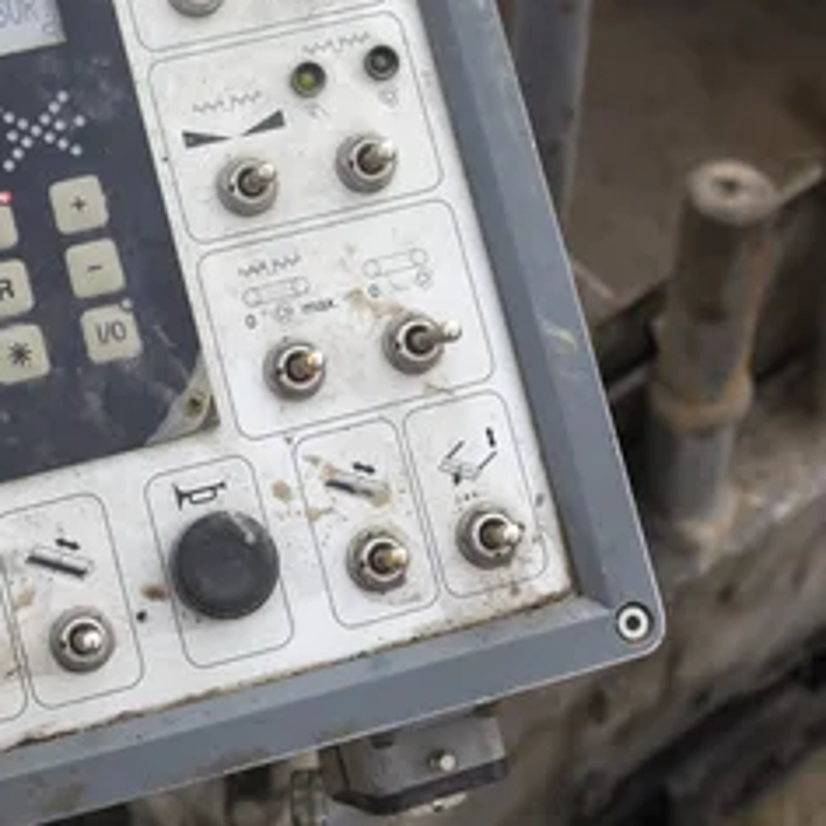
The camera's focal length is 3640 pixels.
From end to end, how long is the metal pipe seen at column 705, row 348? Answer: approximately 0.129 m
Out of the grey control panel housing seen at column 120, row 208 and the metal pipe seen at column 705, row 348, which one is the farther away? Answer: the metal pipe
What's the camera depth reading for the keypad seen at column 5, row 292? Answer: approximately 0.942 m
